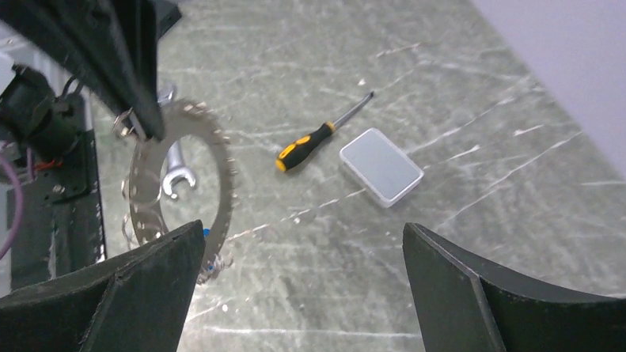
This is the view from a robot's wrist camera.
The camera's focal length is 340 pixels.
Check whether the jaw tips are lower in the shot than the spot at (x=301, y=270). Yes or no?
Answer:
No
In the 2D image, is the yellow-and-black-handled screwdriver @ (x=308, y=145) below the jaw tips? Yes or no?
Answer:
No
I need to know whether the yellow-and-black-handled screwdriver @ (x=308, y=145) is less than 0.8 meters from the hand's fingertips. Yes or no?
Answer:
Yes
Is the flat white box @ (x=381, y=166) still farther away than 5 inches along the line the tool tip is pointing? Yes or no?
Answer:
Yes
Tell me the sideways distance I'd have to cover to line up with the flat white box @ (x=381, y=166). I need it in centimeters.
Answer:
right: 9.3
